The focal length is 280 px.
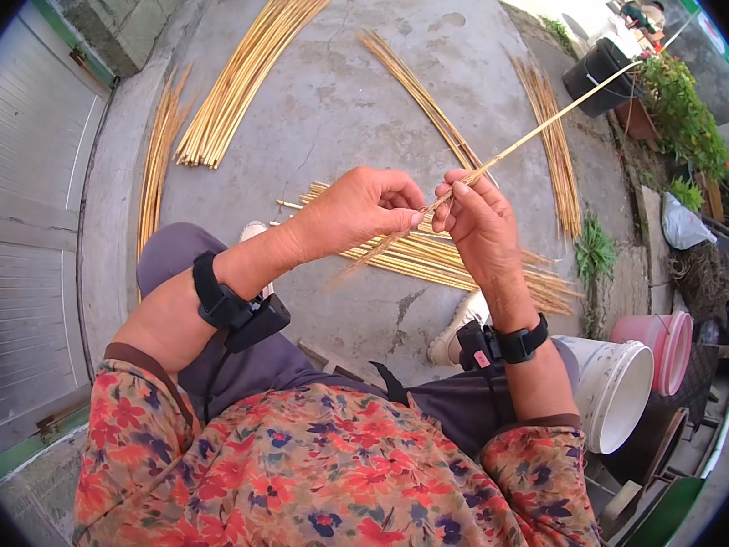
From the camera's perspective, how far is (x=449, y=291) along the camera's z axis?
2.410ft

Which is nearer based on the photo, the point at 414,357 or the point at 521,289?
the point at 521,289

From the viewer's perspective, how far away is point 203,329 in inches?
8.30

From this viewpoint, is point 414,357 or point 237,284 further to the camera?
point 414,357

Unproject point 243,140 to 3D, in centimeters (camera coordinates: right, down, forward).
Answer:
(-33.8, -37.1, 67.0)

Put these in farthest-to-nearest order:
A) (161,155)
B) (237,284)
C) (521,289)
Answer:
(161,155) > (521,289) > (237,284)

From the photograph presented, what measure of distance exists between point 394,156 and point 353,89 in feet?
0.83

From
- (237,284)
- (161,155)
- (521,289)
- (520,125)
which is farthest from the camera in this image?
(520,125)

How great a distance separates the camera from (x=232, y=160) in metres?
0.66

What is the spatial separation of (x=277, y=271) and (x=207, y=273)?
60 millimetres

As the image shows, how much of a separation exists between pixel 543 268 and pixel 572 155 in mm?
549

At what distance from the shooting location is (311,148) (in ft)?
2.26

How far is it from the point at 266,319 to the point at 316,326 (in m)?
0.45

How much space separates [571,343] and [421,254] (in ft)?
1.77

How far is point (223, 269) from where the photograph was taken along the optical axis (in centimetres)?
20.3

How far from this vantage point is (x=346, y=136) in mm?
703

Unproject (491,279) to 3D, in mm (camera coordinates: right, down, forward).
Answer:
(127, 6, 261)

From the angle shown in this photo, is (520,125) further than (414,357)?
Yes

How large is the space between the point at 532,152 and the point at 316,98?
737 mm

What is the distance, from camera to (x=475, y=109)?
780 millimetres

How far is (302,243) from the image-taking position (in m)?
0.21

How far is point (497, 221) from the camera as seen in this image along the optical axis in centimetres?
24.0

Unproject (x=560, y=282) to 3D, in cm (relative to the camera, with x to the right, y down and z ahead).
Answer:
(67.7, 3.4, 79.5)
